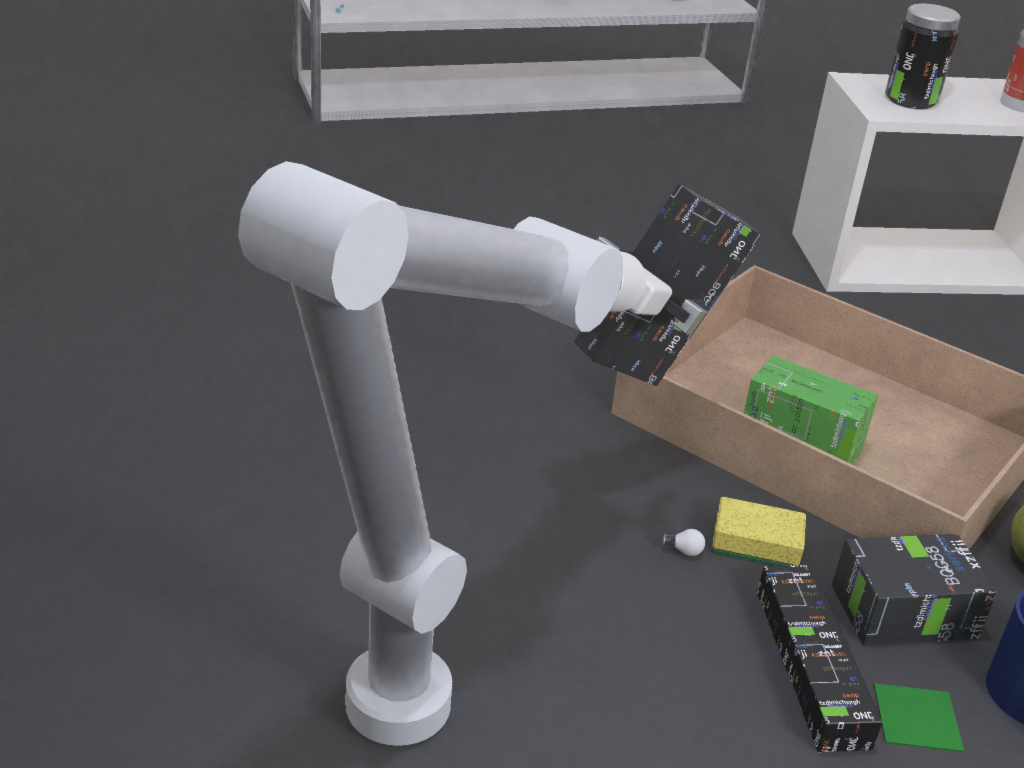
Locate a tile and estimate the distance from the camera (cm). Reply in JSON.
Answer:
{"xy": [918, 718], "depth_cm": 110.2}

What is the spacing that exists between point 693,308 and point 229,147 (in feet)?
3.485

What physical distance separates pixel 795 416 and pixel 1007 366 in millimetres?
392

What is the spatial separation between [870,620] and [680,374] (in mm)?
446

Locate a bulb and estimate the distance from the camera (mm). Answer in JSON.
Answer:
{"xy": [686, 542], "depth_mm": 1243}

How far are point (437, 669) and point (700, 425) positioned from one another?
451mm

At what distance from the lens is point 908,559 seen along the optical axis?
1186 mm

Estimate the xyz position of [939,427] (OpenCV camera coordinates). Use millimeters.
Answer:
(490, 50, 1471)

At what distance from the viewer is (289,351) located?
1.503 m

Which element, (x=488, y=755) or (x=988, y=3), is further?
(x=988, y=3)

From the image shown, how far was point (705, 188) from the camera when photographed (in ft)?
6.445

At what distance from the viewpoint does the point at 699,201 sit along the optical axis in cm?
114.3

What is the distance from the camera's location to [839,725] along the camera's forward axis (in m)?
1.048

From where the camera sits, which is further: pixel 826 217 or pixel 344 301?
pixel 826 217

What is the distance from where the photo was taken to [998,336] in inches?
65.32

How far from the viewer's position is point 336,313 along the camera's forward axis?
0.754m

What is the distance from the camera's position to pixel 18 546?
1.196 m

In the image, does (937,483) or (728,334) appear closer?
(937,483)

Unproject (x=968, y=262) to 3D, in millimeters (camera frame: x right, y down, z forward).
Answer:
(640, -170, 1798)
